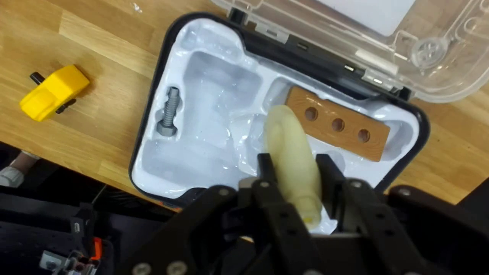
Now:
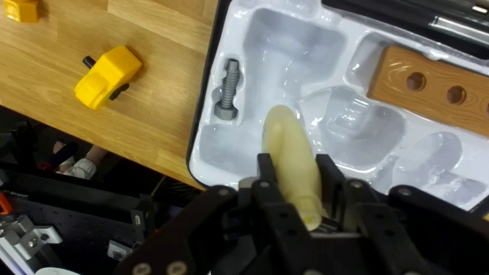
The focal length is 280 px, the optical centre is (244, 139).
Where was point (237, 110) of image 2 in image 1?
[176, 128]
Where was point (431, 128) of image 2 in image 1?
[323, 147]
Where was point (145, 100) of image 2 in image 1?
[91, 114]
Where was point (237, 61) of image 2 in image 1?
[177, 89]
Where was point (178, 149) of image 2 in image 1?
[122, 160]
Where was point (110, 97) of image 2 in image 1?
[57, 111]
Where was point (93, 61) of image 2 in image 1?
[41, 77]
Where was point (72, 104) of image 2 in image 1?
[13, 114]
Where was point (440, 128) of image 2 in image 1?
[329, 147]
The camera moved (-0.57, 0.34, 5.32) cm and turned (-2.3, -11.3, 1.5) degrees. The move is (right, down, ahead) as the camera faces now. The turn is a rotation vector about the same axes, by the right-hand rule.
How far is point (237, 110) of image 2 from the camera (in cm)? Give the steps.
Match in image 1: (176, 128)
Lens distortion: small
Without the rotation = (176, 128) rotated by (2.3, 11.3, -1.5) degrees = (232, 118)
Parallax in y = 118 − 110 = 8 px, too small to triangulate
Depth ≈ 23.7 cm
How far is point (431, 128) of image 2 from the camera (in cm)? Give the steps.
Match in image 1: (323, 147)
Lens distortion: small
Without the rotation = (323, 147) rotated by (2.3, 11.3, -1.5) degrees = (387, 133)
Parallax in x = 387 − 431 = -44 px
Pixels from centre = 387 − 244 = 143 px
Depth = (focal length × move right − pixels from centre × move ahead) ÷ parallax = (280 × (-0.57) − 143 × 5.32) ÷ (-44) = (-159.6 − 760.76) ÷ (-44) = -920.36 ÷ (-44) = 20.9 cm
